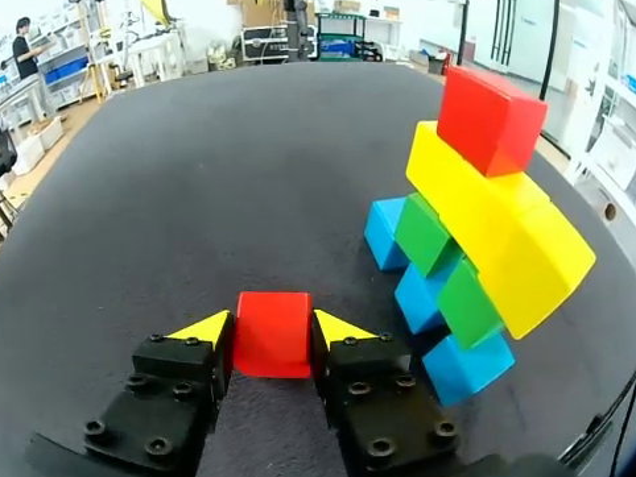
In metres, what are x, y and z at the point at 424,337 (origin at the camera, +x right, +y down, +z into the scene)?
(0.057, 0.053, 0.134)

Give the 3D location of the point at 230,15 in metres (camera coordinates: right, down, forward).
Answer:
(-1.084, -2.995, 2.711)

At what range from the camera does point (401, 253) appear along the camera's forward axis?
0.494 ft

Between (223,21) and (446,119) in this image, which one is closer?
(446,119)

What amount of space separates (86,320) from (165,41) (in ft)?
7.707

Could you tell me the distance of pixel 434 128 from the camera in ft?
0.320

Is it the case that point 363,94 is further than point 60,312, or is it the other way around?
point 363,94

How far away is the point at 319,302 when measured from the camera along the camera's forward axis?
0.147 m

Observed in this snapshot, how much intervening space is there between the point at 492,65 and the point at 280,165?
179.40 inches

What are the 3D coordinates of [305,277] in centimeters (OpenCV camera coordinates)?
(-0.7, 2.2, 15.7)

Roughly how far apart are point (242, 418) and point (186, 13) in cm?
420.4

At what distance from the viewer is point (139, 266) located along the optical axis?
152 mm

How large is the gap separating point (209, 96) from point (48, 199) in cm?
27.3

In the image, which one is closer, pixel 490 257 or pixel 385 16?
pixel 490 257

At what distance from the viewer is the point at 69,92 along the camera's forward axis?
2.383m

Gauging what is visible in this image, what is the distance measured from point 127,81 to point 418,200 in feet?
12.522

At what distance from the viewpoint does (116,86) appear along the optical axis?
239.5 centimetres

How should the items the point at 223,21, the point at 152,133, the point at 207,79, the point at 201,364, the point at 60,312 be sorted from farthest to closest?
the point at 223,21 → the point at 207,79 → the point at 152,133 → the point at 60,312 → the point at 201,364

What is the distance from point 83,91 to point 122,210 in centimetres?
429.1

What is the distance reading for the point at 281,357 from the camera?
0.091 metres

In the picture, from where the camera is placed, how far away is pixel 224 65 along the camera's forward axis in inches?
117.80

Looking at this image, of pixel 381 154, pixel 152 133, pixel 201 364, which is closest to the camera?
pixel 201 364

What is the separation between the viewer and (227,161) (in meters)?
0.233
